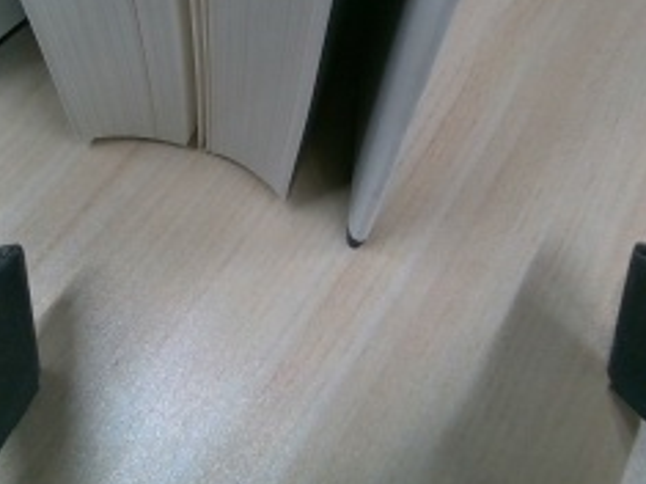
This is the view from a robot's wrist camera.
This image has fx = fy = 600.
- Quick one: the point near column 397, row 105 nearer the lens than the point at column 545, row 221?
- yes
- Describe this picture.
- A thick book stands partly open on a pale wood-grain surface, with its pages facing the camera and dark gripper fingers at the left and right edges.
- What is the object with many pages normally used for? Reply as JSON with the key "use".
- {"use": "reading"}
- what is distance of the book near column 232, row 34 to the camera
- approx. 8.6 centimeters
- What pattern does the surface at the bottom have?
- Light wood grain
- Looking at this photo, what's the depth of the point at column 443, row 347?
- approx. 10.3 centimeters
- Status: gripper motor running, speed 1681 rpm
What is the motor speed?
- The motor speed is 1681 rpm.
